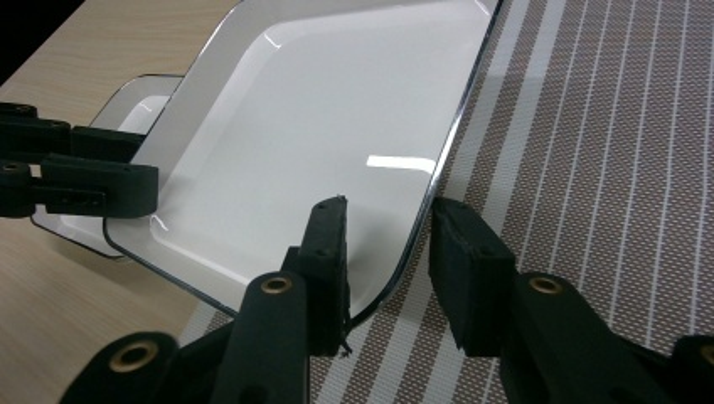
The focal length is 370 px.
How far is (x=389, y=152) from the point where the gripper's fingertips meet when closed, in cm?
2.3

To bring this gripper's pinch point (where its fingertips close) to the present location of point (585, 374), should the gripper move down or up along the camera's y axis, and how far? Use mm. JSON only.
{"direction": "down", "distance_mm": 16}

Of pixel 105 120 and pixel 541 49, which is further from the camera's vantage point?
pixel 105 120

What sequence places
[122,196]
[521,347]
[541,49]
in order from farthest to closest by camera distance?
[541,49] > [122,196] > [521,347]

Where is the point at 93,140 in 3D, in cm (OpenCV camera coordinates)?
(-12.5, -2.9, 17.2)

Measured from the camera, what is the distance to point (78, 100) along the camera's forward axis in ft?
1.306

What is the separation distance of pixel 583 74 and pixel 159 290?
28.9 cm

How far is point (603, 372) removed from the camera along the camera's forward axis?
0.157ft

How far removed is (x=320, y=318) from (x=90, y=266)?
0.270 meters

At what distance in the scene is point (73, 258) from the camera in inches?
10.85

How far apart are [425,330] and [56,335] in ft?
0.808

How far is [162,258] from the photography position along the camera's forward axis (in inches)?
5.58

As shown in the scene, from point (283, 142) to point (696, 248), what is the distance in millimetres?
179

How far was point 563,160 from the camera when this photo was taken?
0.188 m

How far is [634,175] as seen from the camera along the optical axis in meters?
0.173

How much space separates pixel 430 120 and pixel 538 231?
0.095 metres

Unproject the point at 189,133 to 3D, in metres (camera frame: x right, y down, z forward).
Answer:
(-0.082, -0.034, 0.180)

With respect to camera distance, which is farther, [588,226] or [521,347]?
[588,226]

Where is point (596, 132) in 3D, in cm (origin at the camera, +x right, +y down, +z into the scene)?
(12.6, -3.6, 19.0)

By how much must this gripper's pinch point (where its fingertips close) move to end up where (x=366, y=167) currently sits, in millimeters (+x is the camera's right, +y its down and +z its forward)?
(-6, -18, 8)

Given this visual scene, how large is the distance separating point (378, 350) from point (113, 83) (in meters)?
0.401

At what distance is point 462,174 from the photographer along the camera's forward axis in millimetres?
203

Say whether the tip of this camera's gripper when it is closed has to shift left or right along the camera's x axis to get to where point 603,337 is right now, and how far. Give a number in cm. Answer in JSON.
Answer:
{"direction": "right", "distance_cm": 2.8}

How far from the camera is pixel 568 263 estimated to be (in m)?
0.164

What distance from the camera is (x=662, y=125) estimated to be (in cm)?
18.1

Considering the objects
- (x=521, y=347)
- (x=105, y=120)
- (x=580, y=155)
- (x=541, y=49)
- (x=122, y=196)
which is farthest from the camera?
(x=105, y=120)

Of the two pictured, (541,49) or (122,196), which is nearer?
(122,196)
